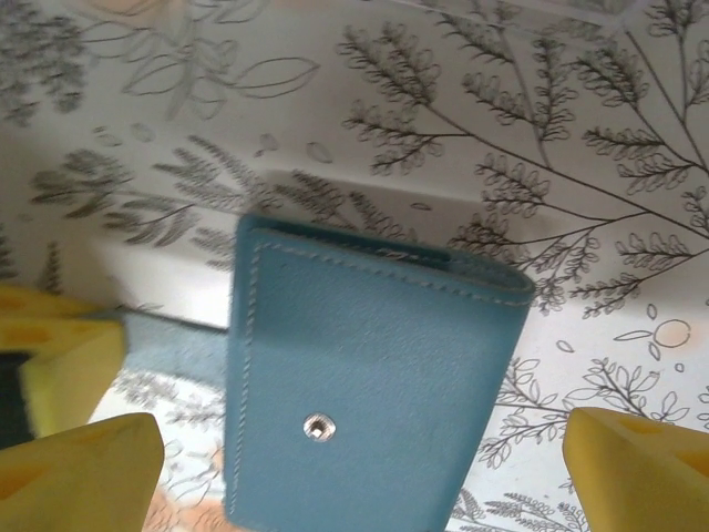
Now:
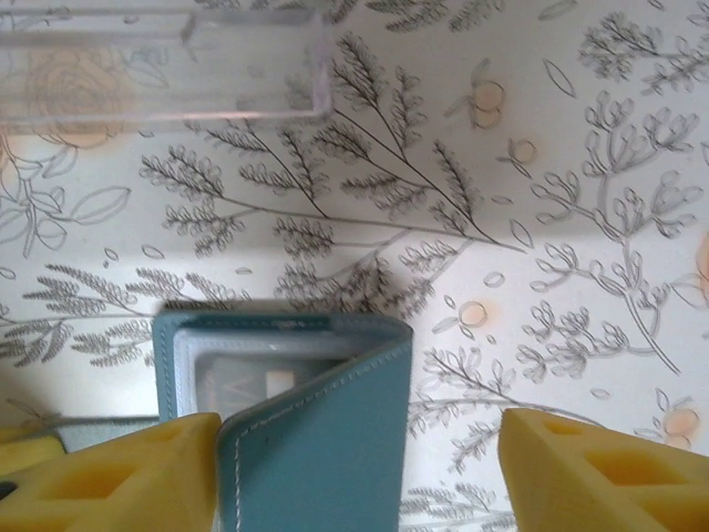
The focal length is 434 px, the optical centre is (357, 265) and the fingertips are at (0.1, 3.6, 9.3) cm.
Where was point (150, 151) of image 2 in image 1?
[359, 22]
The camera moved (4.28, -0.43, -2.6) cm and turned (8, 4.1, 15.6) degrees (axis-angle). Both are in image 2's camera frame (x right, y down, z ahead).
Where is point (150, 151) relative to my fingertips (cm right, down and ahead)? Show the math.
Same point in image 1: (359, 22)
Lens distortion: small
With the camera's turn undone = (359, 22) rotated by (-8, -4.1, -15.6) degrees = (275, 106)
Parallax in x = 275 - 150 = 125 px
Pixels from centre = 275 - 357 = -82 px
Depth = (focal length × move right - pixels from centre × move ahead) / parallax = (434 × 4.28 - (-82) × (-2.6)) / 125 = (1857.52 - 213.2) / 125 = 1644.32 / 125 = 13.2 cm
Right of the camera = (x - centre x) × depth / focal length = (150 - 357) × 13.2 / 434 = -6.3 cm
Down from the camera = (y - centre y) × depth / focal length = (151 - 265) × 13.2 / 434 = -3.5 cm
From the fingertips = (right, down, depth) - fingertips = (-6.3, -3.5, 13.2) - (0.1, 3.6, 9.3) = (-6.4, -7.1, 3.9) cm
Between the fingers? no
